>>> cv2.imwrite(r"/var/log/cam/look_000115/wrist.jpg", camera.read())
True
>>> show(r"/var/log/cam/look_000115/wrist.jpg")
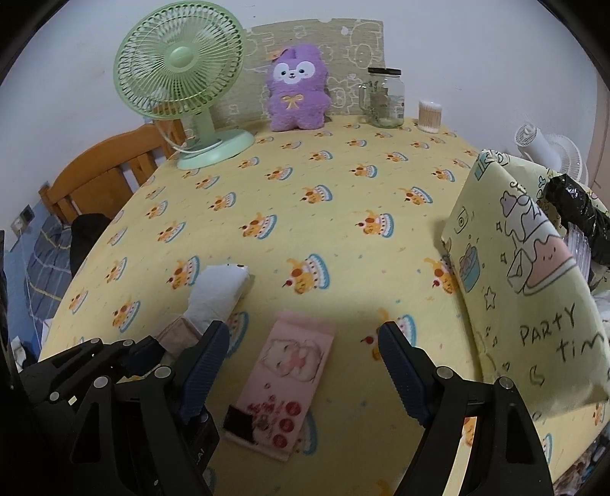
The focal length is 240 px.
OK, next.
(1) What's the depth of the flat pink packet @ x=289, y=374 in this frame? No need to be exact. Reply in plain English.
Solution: About 12 cm from the camera.
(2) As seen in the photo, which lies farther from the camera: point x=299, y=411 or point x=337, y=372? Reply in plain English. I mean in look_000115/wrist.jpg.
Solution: Point x=337, y=372 is farther.
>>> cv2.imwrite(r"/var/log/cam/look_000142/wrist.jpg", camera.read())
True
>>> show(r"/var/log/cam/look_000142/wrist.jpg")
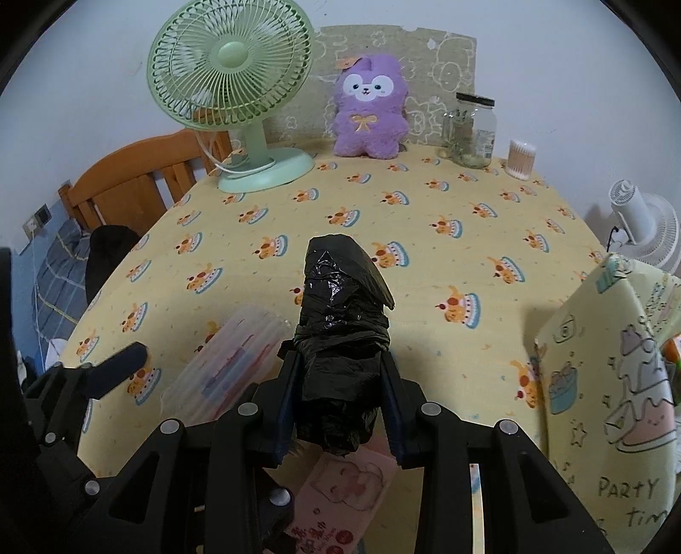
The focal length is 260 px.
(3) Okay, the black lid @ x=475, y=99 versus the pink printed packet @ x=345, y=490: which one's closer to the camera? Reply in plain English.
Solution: The pink printed packet.
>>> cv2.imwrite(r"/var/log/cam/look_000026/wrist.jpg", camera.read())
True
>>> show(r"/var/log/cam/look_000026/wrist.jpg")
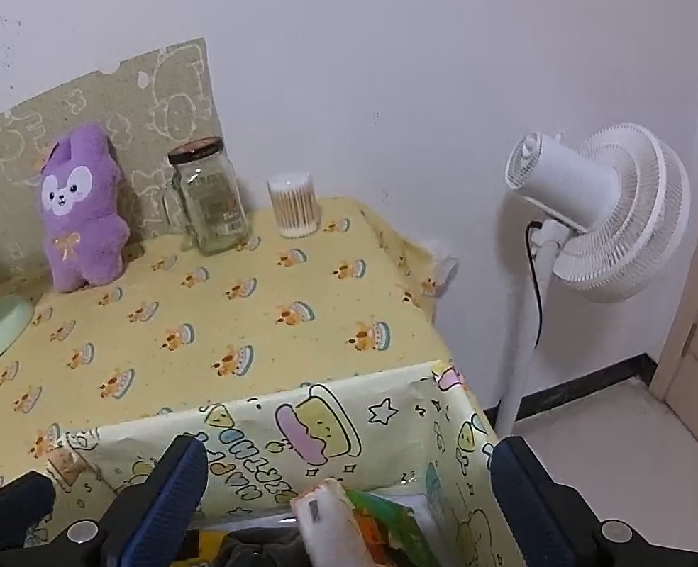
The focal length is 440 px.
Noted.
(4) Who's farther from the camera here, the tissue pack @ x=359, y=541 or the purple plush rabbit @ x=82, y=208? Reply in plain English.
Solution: The purple plush rabbit sits farther back.
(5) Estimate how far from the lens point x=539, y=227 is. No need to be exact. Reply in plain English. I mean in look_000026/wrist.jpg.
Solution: It's about 60 cm away.
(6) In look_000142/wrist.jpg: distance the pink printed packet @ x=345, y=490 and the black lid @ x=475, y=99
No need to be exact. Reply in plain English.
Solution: I get 52 cm.
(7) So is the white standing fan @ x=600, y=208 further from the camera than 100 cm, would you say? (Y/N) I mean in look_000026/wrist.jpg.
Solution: N
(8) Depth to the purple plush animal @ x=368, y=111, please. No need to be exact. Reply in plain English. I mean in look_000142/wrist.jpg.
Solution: Approximately 36 cm.
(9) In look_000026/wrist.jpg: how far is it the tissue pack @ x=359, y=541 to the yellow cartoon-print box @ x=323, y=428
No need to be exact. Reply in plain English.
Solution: Approximately 6 cm.
